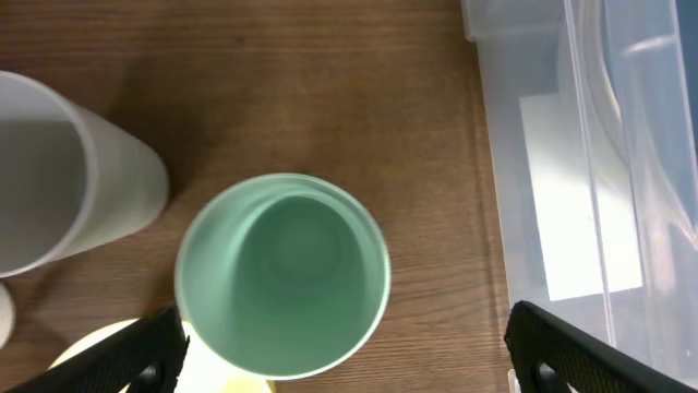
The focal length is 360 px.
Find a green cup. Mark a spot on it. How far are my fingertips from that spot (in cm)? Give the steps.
Where the fingertips would meet: pixel (346, 323), depth ~ 9.5 cm
Green cup: pixel (281, 277), depth ~ 21.2 cm
Ahead = object depth - fingertip depth = 21.2 - 9.5 = 11.7 cm
Right of the fingertips ~ -4.0 cm
Down from the fingertips ~ 1.4 cm
Distance = sqrt(ahead**2 + right**2 + down**2) = sqrt(11.7**2 + (-4.0)**2 + 1.4**2) = 12.4 cm
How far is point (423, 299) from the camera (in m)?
0.22
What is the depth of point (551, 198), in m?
0.22
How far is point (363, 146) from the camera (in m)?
0.22
